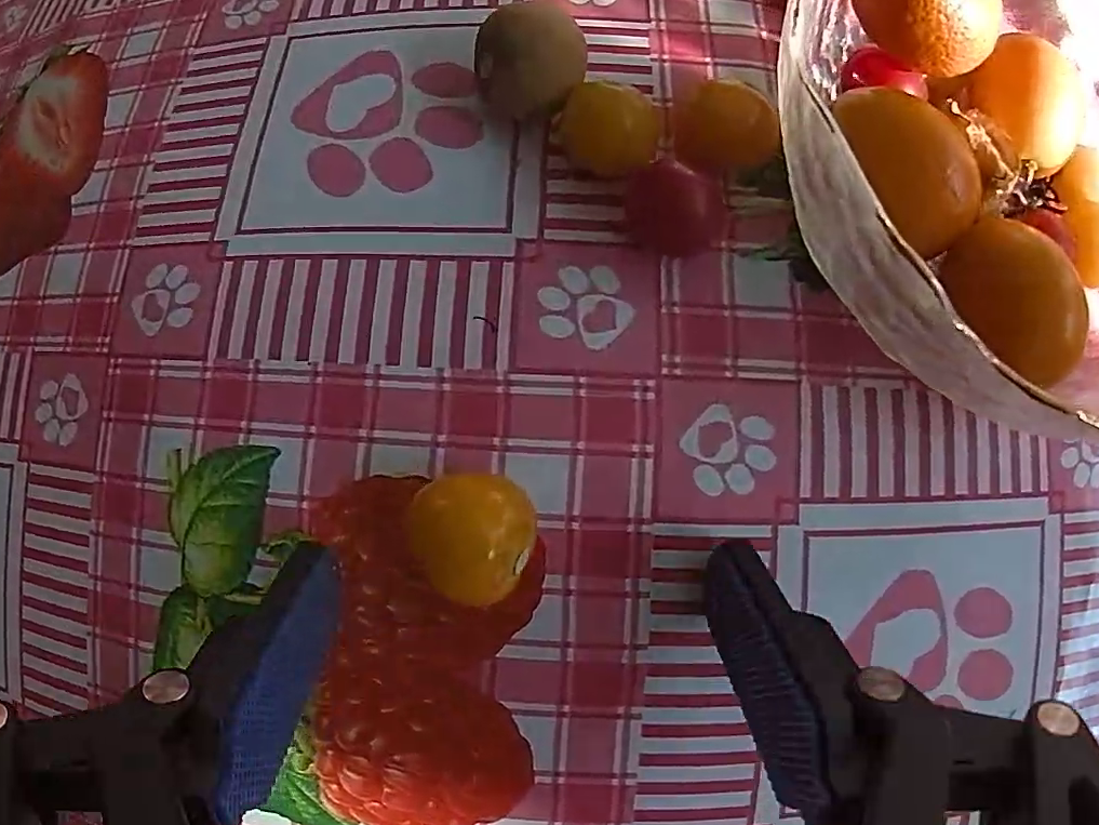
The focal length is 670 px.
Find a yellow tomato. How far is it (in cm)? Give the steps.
Position in the image: (468, 526)
Edges: (407, 540), (535, 540)
Size in pixels = 535 − 407 = 128 px
Physical size ≈ 2.2 cm
Distance = focal length × physical size ÷ size in pixels = 670 × 2.2 ÷ 128 = 11.5 cm
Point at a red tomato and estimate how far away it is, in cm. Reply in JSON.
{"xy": [870, 67], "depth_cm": 12.4}
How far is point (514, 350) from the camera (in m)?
0.137
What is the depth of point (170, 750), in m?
0.064
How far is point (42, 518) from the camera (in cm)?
13.5
